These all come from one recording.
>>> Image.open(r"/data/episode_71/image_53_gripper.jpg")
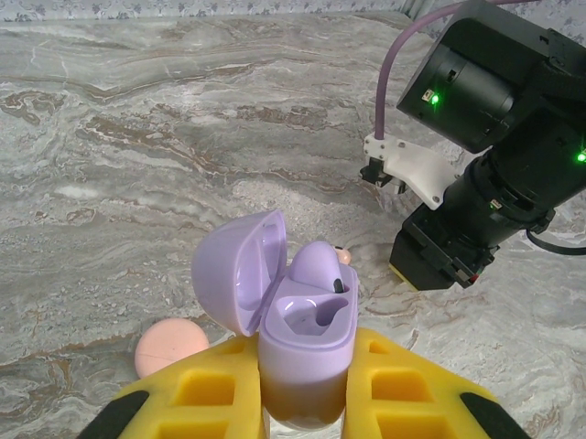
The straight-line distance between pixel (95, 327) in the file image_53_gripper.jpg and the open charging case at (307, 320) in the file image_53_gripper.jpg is 234 millimetres.
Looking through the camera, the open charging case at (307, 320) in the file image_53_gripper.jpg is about 83 millimetres away.
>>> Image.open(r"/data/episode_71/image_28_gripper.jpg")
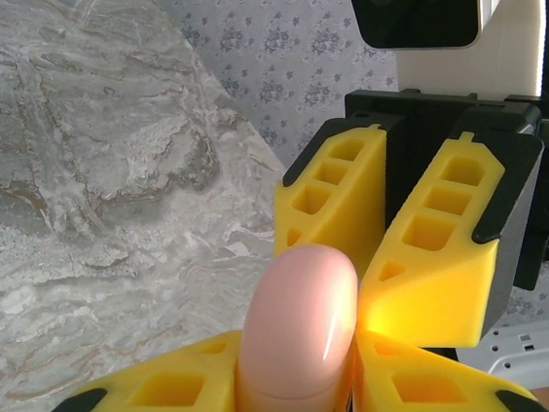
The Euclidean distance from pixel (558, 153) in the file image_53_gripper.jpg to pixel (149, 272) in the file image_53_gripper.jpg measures 292 millimetres.
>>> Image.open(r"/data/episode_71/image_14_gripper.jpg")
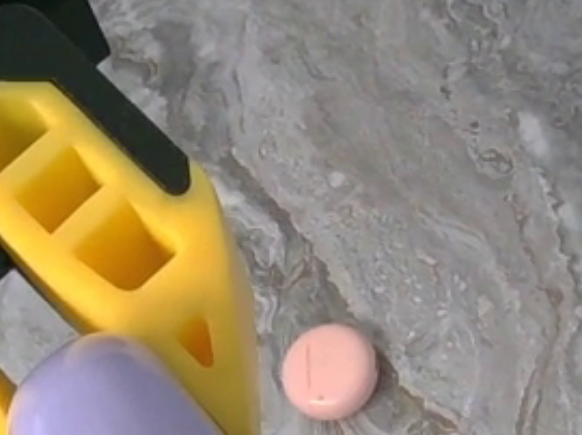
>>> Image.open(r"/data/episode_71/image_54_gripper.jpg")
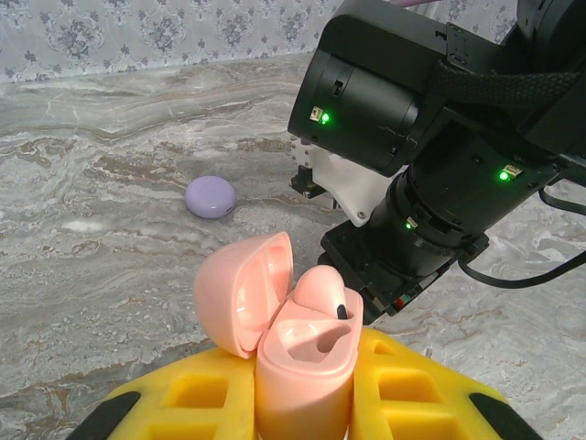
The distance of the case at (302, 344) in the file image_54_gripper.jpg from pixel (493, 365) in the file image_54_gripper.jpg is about 302 millimetres.
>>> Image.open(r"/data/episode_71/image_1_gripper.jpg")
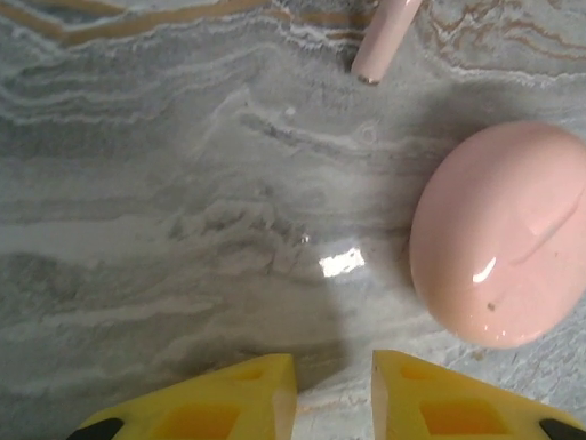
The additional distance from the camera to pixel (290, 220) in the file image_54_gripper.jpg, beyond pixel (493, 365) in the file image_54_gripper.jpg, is 68 millimetres.
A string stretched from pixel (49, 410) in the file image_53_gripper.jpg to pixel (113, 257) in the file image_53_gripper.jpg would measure 111 millimetres.
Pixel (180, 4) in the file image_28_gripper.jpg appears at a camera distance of 705 millimetres.
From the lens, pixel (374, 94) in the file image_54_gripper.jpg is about 159 millimetres away.
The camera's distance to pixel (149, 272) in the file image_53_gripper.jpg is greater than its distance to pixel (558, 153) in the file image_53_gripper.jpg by 91 millimetres.
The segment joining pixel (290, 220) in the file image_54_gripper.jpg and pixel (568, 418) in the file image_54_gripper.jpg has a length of 293 millimetres.
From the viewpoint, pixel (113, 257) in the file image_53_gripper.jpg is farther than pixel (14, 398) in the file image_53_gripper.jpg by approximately 67 millimetres.
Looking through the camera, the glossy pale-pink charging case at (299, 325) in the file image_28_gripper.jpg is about 69 millimetres away.
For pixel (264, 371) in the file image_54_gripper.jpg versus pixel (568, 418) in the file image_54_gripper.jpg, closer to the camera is pixel (264, 371) in the file image_54_gripper.jpg.
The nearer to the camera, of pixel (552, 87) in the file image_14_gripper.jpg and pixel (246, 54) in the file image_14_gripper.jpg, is pixel (552, 87) in the file image_14_gripper.jpg.
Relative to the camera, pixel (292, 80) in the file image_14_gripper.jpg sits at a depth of 566 millimetres.
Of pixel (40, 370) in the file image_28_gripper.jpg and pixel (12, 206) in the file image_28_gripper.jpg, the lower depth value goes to pixel (40, 370) in the file image_28_gripper.jpg.
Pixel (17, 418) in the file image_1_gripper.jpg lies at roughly 75 millimetres from the camera.
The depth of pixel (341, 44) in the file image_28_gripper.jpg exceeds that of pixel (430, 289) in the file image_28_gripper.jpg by 536 millimetres.
